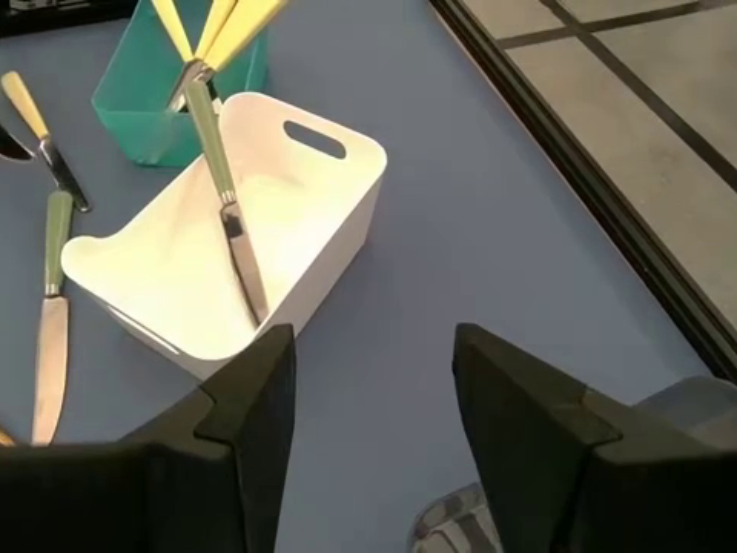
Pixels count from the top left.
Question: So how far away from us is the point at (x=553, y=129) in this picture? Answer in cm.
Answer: It's roughly 47.6 cm from the lens.

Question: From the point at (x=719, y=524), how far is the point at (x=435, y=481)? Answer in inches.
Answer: About 11.2 in apart.

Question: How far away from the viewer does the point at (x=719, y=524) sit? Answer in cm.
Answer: Around 4.6 cm.

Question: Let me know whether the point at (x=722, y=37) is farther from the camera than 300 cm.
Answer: No.

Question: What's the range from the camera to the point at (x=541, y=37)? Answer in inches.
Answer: 82.1 in or so.

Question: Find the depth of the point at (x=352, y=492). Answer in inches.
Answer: 12.0 in from the camera.

